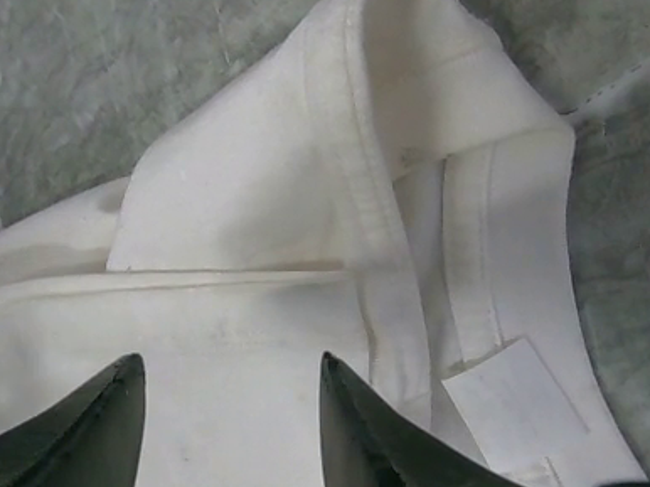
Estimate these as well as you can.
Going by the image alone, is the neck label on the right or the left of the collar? Right
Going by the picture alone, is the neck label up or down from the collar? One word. Down
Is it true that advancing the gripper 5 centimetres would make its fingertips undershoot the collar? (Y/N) N
